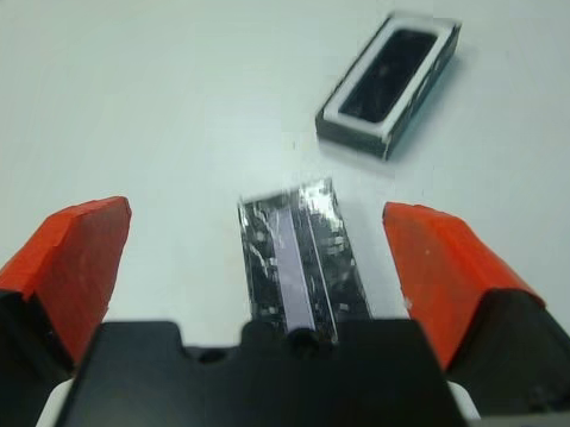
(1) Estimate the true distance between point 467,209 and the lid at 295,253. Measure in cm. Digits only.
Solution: 9.8
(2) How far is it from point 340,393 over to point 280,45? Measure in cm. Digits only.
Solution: 28.5
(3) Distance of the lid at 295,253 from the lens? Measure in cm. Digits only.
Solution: 17.5
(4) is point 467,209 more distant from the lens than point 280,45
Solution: no
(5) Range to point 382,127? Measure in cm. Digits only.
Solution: 20.8
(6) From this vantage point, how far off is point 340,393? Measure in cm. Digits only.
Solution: 4.8
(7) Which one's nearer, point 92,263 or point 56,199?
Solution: point 92,263
